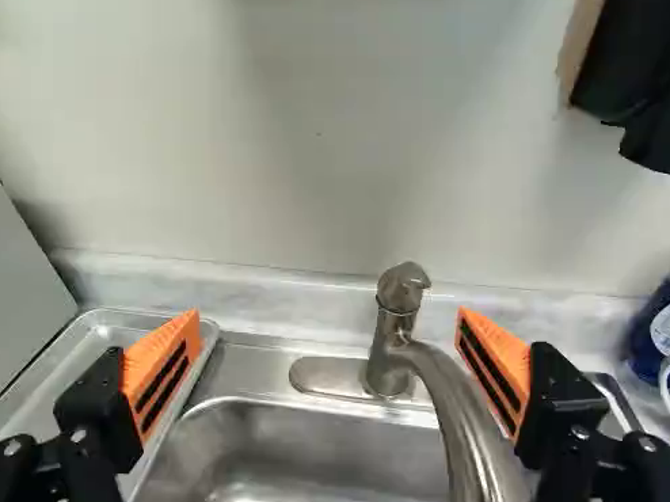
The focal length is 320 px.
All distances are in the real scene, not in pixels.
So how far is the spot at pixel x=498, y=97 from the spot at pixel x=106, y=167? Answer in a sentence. The distance separating the spot at pixel x=498, y=97 and the spot at pixel x=106, y=167 is roughly 47.5 centimeters.
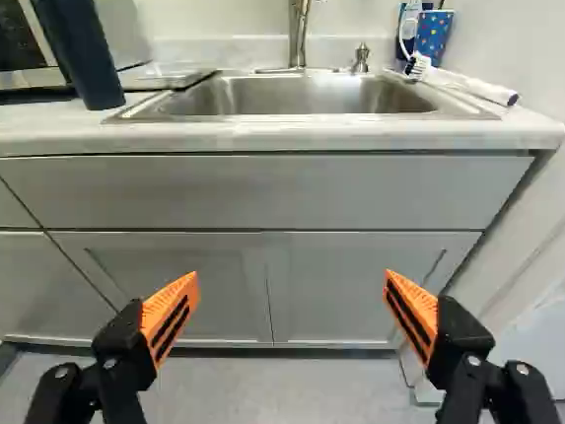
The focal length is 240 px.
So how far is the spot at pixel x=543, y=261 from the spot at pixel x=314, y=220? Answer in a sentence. The distance separating the spot at pixel x=543, y=261 and the spot at pixel x=314, y=220 is roughly 36.6 centimeters.
